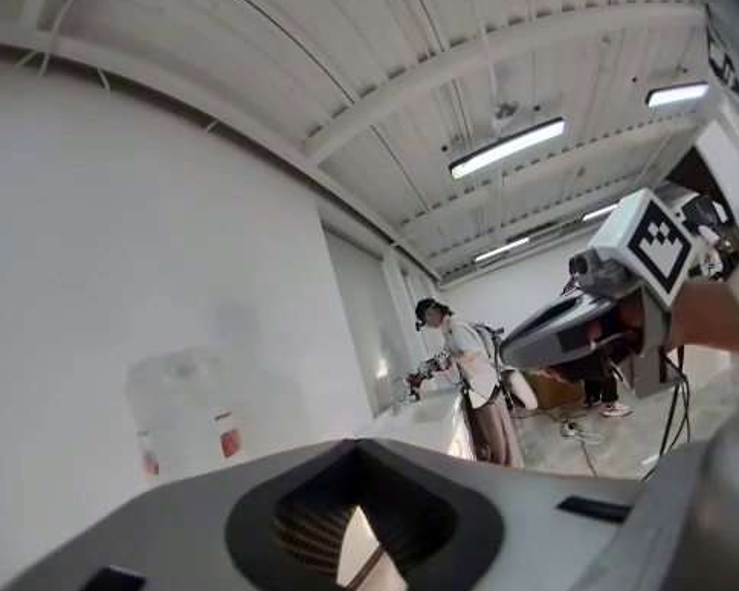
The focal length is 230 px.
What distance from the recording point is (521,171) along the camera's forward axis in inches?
108.85

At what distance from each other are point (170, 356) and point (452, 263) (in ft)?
16.827

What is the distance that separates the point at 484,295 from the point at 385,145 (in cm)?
399.5

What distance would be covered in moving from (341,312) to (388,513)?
59.41 inches

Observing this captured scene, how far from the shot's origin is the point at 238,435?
45.2 cm

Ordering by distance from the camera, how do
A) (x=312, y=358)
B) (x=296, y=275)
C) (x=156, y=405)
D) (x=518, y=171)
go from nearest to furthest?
(x=156, y=405) → (x=312, y=358) → (x=296, y=275) → (x=518, y=171)

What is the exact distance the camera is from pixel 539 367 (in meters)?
0.180

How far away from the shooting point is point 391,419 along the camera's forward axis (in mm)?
1400

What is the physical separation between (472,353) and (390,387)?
81.6 centimetres

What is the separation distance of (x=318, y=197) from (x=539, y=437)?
3.083 meters

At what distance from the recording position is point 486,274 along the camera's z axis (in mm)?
5019

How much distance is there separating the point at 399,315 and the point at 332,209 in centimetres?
158.6

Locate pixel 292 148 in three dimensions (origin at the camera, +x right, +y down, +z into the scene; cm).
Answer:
(-54.7, -111.8, 154.4)

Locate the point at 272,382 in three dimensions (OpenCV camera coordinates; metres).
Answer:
(-0.403, 0.362, 0.861)

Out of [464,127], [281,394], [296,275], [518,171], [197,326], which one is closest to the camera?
[197,326]

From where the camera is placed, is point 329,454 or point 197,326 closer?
point 329,454

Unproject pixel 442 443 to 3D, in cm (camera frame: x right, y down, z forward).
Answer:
(38.2, 73.0, 99.9)

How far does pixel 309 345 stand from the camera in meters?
1.153

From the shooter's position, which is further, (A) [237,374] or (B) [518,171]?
(B) [518,171]

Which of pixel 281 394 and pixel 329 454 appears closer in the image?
pixel 329 454

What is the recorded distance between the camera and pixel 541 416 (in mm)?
2177

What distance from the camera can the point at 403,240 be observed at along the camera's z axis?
348.1cm

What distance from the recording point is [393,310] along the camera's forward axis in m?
2.924
